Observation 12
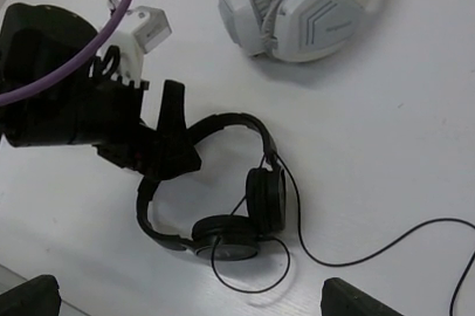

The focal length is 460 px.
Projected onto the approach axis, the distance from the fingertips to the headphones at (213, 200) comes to 280 millimetres.
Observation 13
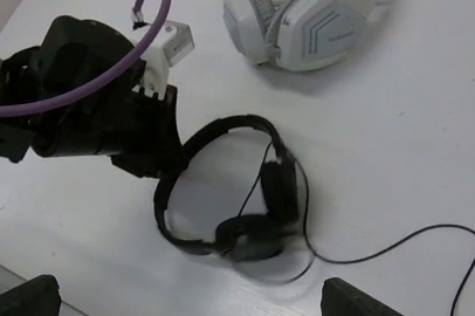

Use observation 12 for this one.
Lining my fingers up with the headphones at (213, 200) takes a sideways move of 13 millimetres right.
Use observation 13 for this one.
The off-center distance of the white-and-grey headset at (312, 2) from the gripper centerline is 113 millimetres right.
